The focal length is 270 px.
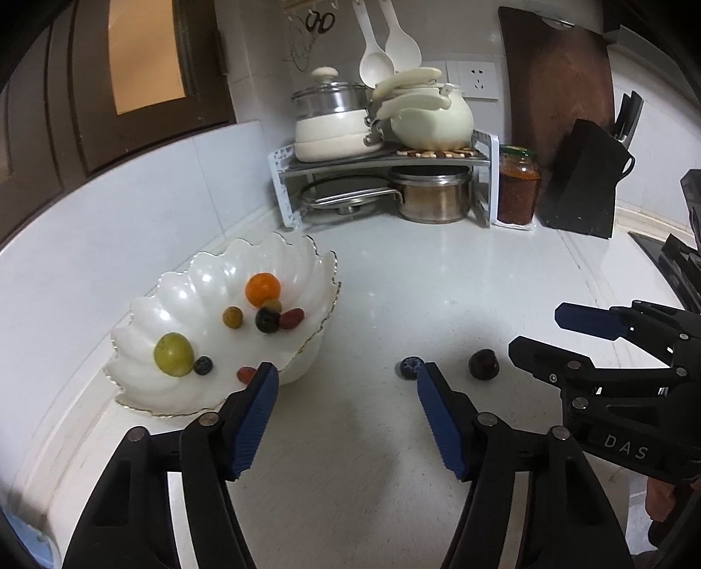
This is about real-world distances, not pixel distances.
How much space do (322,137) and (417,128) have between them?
163mm

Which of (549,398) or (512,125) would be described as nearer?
(549,398)

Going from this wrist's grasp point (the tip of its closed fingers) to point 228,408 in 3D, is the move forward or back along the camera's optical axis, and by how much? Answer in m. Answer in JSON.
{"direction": "back", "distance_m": 0.053}

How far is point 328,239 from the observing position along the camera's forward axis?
0.476 m

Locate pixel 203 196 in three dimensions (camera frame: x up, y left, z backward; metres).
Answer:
(0.169, 0.241, -0.383)

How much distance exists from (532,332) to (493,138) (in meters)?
0.299

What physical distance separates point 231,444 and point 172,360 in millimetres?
227

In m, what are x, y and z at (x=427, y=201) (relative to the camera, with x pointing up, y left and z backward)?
(0.169, -0.141, -0.440)

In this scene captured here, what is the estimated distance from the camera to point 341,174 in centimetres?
63.0

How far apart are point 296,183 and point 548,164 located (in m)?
0.563

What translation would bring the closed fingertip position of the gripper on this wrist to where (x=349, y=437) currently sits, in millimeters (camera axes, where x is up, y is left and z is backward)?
(-76, -2, -63)

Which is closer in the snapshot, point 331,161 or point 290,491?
point 290,491

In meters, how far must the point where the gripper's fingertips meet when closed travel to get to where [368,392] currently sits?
0.107

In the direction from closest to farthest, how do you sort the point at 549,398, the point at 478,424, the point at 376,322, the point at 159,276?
1. the point at 478,424
2. the point at 549,398
3. the point at 376,322
4. the point at 159,276

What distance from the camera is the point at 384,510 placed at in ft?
0.463

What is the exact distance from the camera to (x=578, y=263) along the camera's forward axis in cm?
31.1

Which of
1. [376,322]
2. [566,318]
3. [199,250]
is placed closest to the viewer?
[566,318]

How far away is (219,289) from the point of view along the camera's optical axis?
0.356 meters

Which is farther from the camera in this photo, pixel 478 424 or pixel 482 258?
pixel 482 258

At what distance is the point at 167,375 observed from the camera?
24.5 centimetres

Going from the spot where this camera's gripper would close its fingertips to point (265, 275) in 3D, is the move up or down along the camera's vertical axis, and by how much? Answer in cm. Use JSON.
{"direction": "up", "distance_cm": 6.2}

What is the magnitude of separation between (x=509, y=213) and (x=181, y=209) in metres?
0.564

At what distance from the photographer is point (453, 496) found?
0.139 meters

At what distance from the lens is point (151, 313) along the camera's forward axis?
0.955 ft

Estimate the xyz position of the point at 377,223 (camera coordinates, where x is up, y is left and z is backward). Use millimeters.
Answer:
(143, -59, -505)

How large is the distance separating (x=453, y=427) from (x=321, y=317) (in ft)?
0.665

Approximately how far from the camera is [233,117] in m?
0.463
